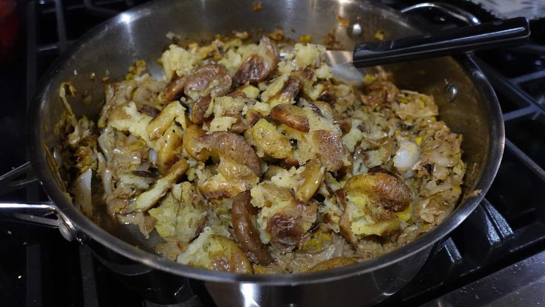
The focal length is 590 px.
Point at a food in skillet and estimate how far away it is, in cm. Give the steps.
Location: (262, 159)
Endpoints: (63, 145), (464, 172)
Apparent size = √((464 - 63)² + (172 - 145)²) = 402 px
Actual size ≈ 26.1 cm
Distance = focal length · actual size / apparent size = 590 · 26.1 / 402 = 38.3 cm
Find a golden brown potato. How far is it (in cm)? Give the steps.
Location: (248, 228)
Endpoints: (236, 195), (261, 265)
Apparent size = √((261 - 236)² + (265 - 195)²) = 74 px
Actual size ≈ 4.3 cm
Distance = focal length · actual size / apparent size = 590 · 4.3 / 74 = 34.3 cm
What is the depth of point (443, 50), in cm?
39.0
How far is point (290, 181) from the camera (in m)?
0.362
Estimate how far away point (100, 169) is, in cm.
39.6
